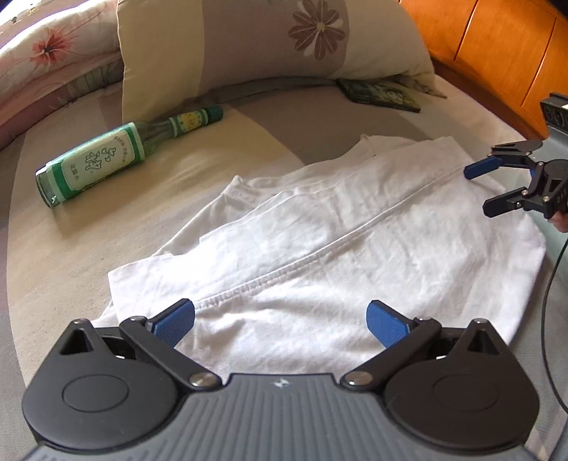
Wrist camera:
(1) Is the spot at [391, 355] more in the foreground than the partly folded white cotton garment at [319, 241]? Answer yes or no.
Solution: Yes.
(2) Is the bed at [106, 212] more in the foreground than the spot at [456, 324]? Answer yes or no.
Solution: No.
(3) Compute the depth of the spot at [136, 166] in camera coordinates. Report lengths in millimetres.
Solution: 259
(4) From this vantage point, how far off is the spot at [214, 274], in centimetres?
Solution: 19.6
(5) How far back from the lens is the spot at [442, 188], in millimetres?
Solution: 272
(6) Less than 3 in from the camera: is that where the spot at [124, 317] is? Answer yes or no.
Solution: No.
